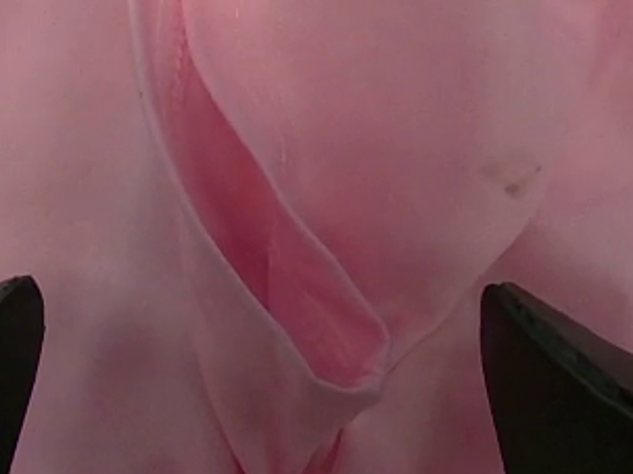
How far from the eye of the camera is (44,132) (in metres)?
0.17

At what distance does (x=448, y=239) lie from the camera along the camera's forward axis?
16.4 cm

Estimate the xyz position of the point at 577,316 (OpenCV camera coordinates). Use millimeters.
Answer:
(54, 16, 174)

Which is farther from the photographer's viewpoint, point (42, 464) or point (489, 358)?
point (42, 464)

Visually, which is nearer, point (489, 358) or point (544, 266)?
point (489, 358)

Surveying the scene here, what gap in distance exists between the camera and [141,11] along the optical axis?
165 mm

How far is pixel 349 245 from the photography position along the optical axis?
16.6cm

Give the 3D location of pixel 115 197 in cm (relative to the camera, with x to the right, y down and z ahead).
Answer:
(-4.3, -0.9, 17.7)

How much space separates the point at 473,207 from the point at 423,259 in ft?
0.05

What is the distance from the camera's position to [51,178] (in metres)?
0.17

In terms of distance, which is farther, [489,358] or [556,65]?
[556,65]

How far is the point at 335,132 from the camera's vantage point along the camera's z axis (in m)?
0.17

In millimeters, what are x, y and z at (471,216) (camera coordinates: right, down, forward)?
(30, -4, 163)

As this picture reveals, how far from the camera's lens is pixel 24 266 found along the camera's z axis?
6.92 inches

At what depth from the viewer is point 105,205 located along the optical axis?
0.579 ft

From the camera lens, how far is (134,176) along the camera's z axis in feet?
0.58

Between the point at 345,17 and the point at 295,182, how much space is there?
3.4 centimetres

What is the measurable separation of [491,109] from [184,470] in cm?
9.8

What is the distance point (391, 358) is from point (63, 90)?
89 millimetres

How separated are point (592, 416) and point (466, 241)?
0.229 feet
